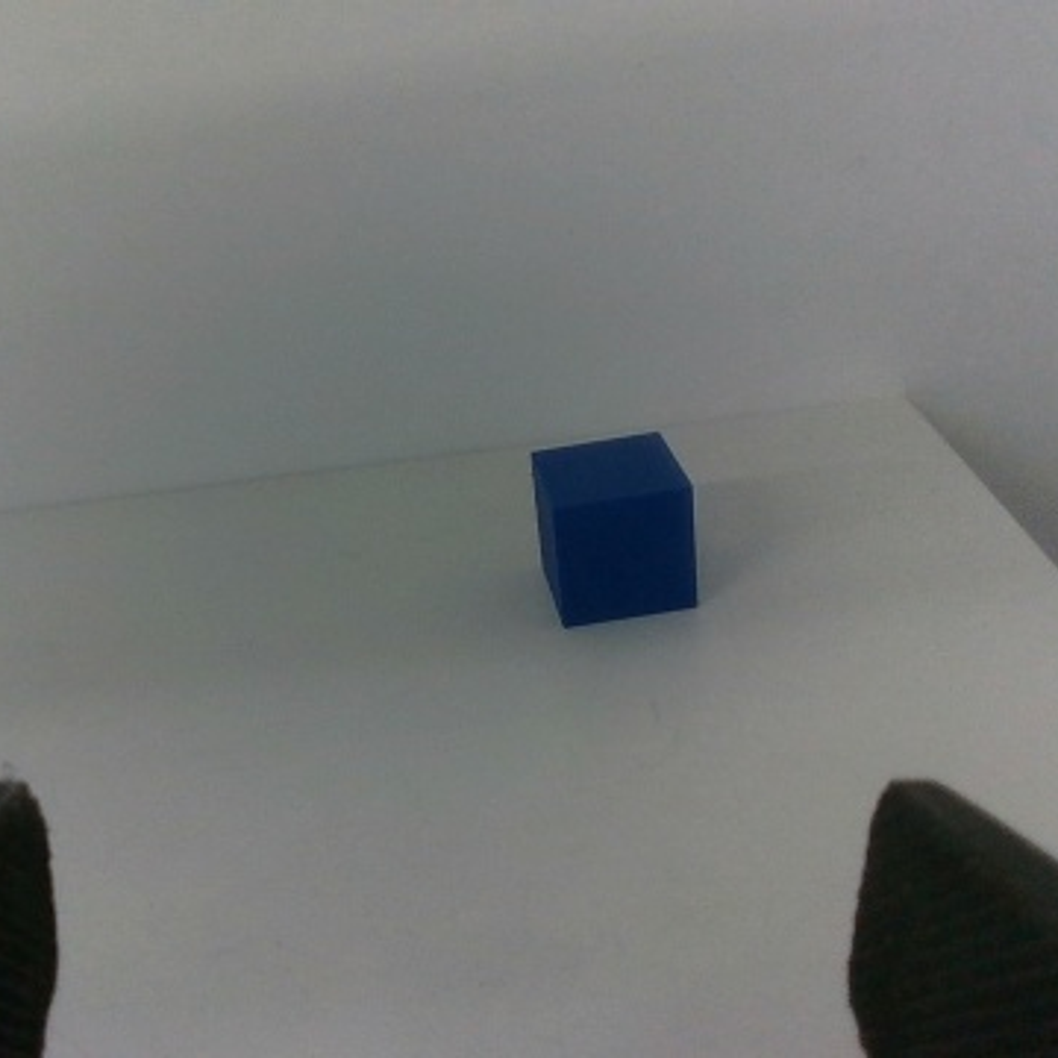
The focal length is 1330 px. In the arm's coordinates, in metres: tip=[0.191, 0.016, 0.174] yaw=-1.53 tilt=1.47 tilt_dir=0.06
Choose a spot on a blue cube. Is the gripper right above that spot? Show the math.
Blue cube: pixel (618, 530)
Spot straight below the gripper: below the image
Offset right in the image ≈ 0.058 m
Offset up in the image ≈ 0.331 m
Image right, in the arm's axes = (cos(yaw), sin(yaw)) = (cos(-1.53), sin(-1.53)) = (0.041, -0.999)
Image up, in the arm's axes = (-sin(yaw), cos(yaw)) = (0.999, 0.041)
Move = offset right * image right + offset up * image up = 0.058 * (0.041, -0.999) + 0.331 * (0.999, 0.041) = (0.333, -0.044) m
New position = tip + move = (0.191, 0.016) + (0.333, -0.044) = (0.524, -0.028) m
Distance to move = sqrt(0.333^2 + (-0.044)^2) = 0.336 m
Lined up (within 0.02 m)? 0.336 >= 0.02, so no
